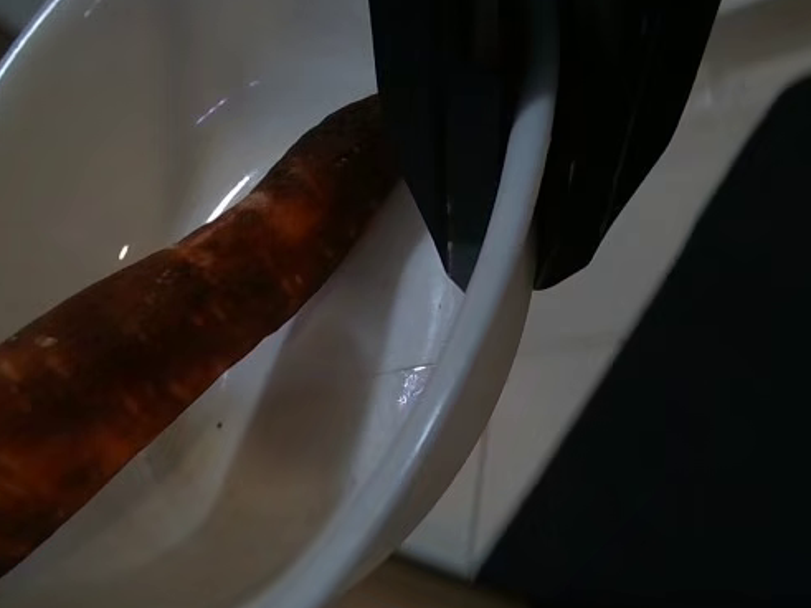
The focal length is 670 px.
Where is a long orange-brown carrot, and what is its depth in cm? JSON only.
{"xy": [48, 413], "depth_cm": 9.8}
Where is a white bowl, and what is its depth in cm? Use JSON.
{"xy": [165, 75], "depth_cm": 15.9}
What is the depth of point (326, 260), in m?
0.126
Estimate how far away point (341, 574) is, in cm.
6.6
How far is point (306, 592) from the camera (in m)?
0.067
